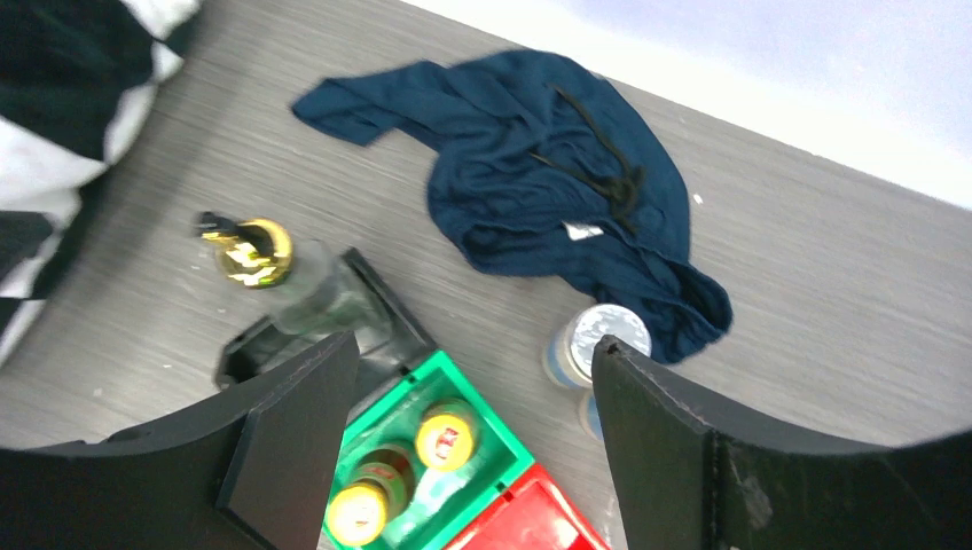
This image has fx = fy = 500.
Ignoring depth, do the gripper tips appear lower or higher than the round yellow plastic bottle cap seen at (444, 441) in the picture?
higher
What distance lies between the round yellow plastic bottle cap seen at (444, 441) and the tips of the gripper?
16.6 centimetres
